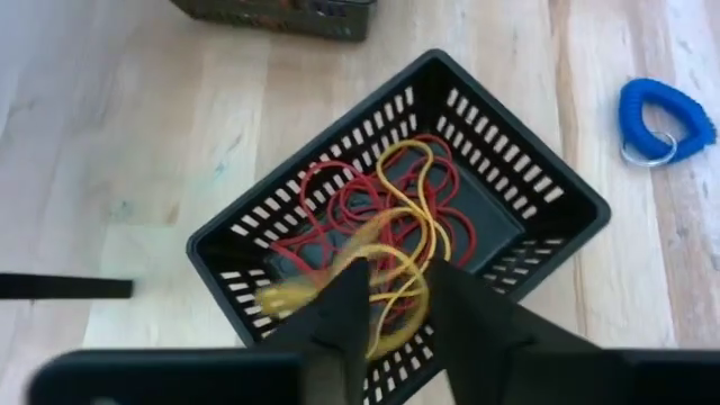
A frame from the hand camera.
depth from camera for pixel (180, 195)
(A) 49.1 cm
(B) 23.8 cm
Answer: B
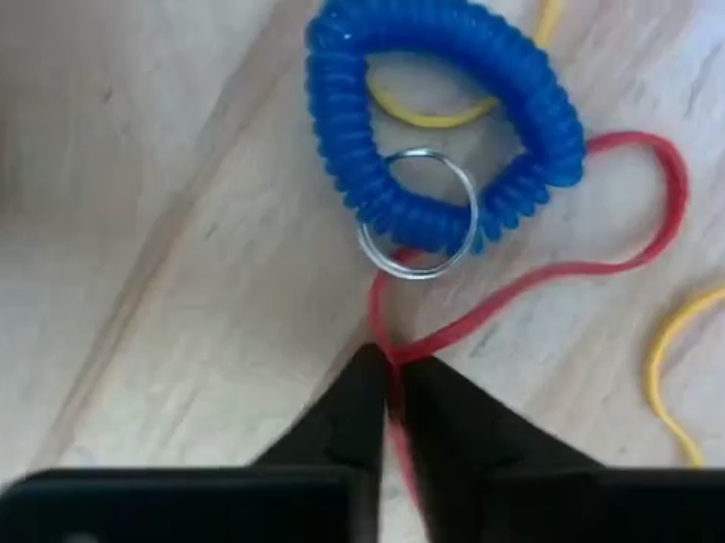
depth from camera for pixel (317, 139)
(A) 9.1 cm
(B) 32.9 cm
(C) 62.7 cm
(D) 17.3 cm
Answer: A
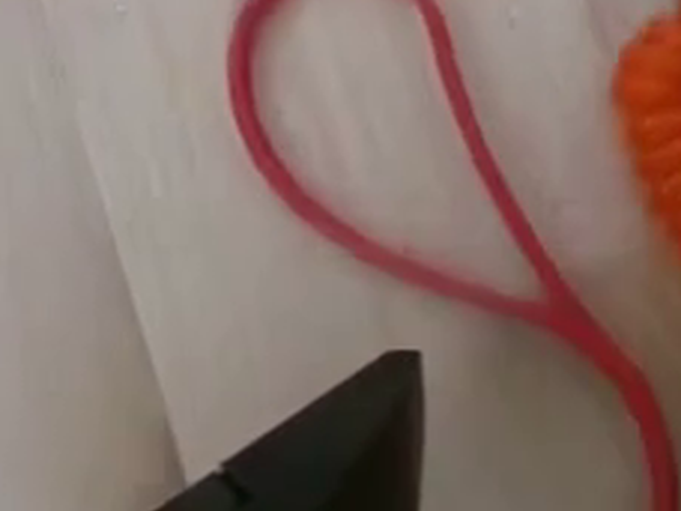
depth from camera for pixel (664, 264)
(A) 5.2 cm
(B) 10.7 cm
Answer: B
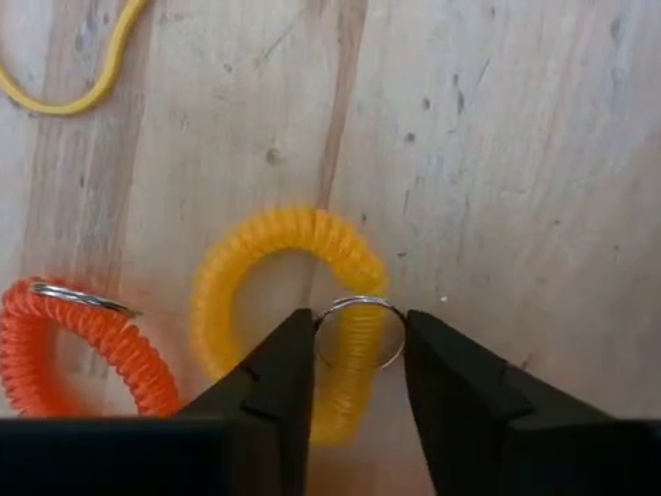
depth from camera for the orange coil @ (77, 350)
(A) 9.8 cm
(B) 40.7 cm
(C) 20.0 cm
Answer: A
